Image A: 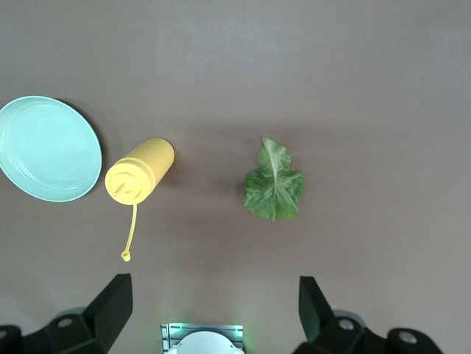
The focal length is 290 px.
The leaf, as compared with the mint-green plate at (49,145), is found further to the right in the image.
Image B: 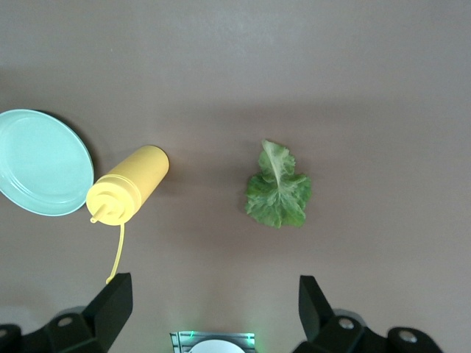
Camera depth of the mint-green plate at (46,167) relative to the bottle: farther.
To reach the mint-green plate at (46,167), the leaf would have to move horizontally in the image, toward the left.
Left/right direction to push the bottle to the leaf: right.
